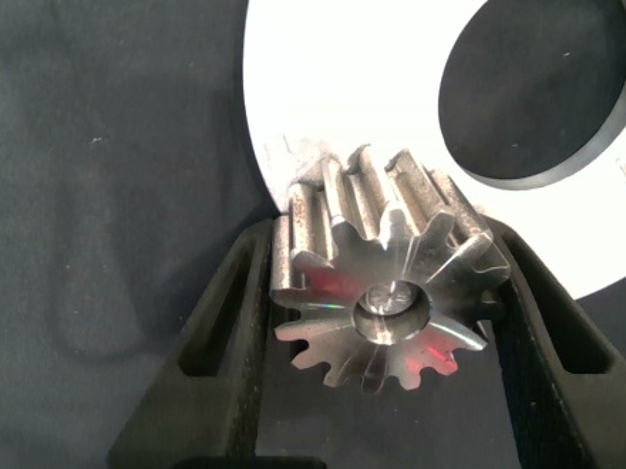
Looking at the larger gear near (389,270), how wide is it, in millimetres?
I'd say 48 mm.

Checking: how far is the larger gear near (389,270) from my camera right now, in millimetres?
Roughly 92 mm from the viewpoint.

